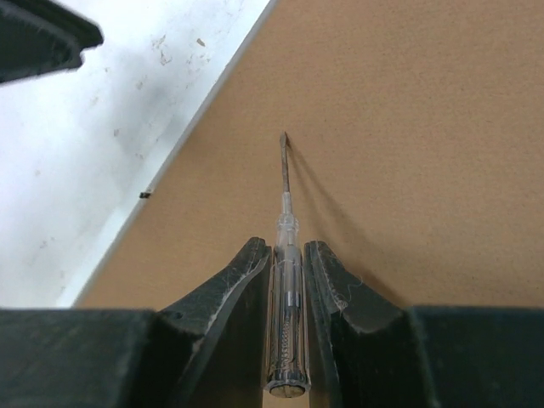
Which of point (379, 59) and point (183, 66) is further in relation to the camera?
point (183, 66)

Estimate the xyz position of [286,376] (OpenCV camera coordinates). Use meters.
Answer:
(0.005, 0.051, 0.108)

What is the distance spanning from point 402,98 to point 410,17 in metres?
0.043

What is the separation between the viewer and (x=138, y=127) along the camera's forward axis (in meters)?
0.315

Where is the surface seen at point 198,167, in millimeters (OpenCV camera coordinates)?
(-46, -23, 236)

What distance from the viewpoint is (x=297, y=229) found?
14.4 centimetres

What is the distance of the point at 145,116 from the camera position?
1.023ft

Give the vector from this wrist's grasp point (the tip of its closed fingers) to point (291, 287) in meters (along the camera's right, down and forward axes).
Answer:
(0.001, 0.011, -0.021)

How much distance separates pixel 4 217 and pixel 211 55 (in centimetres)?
30.0

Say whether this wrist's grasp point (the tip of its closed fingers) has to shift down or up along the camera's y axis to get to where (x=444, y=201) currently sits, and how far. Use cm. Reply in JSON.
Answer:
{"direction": "up", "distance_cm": 1.9}

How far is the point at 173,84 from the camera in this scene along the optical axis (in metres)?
0.301

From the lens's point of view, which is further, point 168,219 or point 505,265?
point 168,219

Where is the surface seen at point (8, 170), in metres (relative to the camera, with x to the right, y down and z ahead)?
(-0.296, -0.038, 0.431)

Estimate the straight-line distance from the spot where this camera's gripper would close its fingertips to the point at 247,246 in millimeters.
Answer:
22

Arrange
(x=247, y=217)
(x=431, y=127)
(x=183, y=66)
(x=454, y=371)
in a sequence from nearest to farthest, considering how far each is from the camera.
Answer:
(x=454, y=371) → (x=431, y=127) → (x=247, y=217) → (x=183, y=66)

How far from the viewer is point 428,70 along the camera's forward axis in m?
0.167

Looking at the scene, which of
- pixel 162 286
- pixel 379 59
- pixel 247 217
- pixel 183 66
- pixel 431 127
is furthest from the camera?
pixel 183 66

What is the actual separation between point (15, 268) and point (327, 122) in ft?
1.152

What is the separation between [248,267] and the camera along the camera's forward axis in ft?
0.359

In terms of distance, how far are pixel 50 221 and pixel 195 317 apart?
0.344 meters

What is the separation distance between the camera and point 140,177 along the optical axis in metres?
0.261

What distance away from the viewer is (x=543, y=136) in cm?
13.6

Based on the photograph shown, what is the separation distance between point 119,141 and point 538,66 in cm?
30.2

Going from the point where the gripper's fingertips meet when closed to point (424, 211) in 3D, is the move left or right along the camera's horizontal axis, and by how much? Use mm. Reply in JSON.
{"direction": "right", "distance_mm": 60}

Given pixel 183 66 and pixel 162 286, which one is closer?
pixel 162 286

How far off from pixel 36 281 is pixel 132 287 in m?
0.159

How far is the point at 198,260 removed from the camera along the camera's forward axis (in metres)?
0.220
